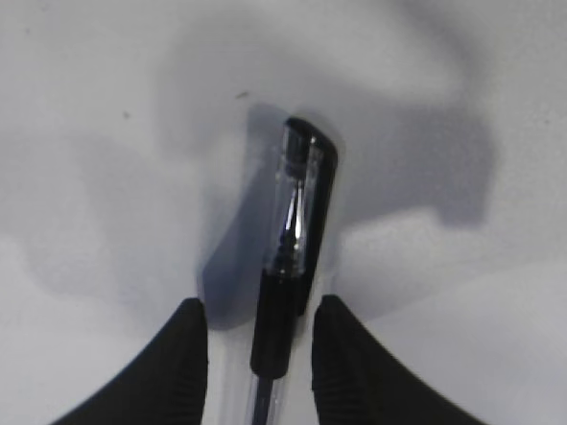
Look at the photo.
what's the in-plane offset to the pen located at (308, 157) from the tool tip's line right by 11 millimeters, up by 42 millimeters
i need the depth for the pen about 101 millimeters
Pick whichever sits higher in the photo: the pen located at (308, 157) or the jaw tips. the pen located at (308, 157)
